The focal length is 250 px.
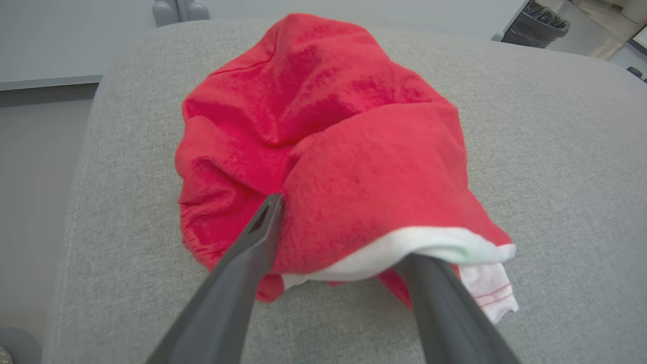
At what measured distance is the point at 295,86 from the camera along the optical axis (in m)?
0.149

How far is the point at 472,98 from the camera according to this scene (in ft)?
0.896

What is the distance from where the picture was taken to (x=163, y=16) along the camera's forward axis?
0.500 metres

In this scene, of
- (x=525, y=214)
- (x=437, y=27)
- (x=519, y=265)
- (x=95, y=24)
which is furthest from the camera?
(x=437, y=27)

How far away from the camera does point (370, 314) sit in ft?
0.452

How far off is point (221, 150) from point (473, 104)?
0.265 meters

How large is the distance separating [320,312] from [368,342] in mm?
30

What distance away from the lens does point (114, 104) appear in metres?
0.212

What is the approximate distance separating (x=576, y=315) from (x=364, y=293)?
6.30 inches

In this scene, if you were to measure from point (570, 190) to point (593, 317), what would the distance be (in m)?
0.117

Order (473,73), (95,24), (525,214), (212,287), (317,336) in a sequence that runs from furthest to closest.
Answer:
(95,24), (473,73), (525,214), (317,336), (212,287)

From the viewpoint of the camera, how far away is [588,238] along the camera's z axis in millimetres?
203

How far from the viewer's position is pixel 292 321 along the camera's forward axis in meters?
0.131

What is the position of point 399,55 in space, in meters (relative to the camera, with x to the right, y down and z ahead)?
(0.090, -0.147, 0.292)

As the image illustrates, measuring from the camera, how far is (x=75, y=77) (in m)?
0.535

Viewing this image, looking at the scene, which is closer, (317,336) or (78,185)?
(317,336)

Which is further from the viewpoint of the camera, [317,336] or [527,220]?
[527,220]

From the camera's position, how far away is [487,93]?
0.285m

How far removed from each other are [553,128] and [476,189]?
6.68 inches

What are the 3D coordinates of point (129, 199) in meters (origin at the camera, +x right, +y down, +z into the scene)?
(-0.129, 0.013, 0.163)

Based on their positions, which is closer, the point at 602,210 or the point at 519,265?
the point at 519,265

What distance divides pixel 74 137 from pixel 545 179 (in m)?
0.848

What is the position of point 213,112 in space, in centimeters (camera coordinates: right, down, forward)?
(-6.5, -4.0, 14.7)
